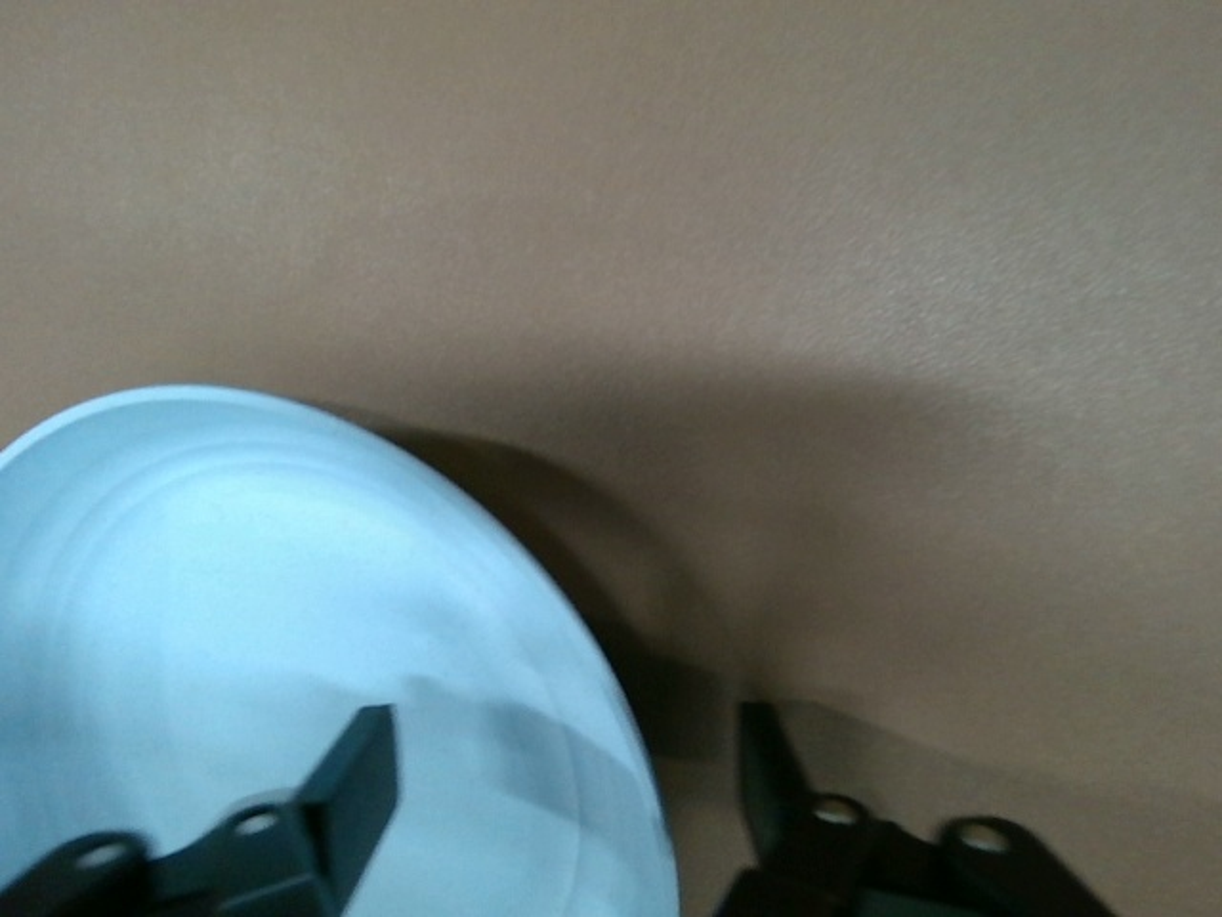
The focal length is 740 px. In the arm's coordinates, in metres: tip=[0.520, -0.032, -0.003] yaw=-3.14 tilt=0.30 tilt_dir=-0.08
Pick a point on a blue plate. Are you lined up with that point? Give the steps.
Blue plate: at (249, 614)
Spot straight below the gripper: (567, 730)
Error right in the picture ~ -0.084 m
Error up in the picture ~ 0.020 m
Picture right, in the arm's axes = (cos(yaw), sin(yaw)) = (cos(-3.14), sin(-3.14)) = (-1.000, -0.002)
Picture up, in the arm's axes = (-sin(yaw), cos(yaw)) = (0.002, -1.000)
Move = error right * picture right + error up * picture up = -0.084 * (-1.000, -0.002) + 0.020 * (0.002, -1.000) = (0.084, -0.020) m
Goal = tip + move = (0.520, -0.032) + (0.084, -0.020) = (0.604, -0.052) m
Length of the move = sqrt(0.084**2 + (-0.020)**2) = 0.086 m
Lined up (within 0.02 m)? 0.086 >= 0.02, so no
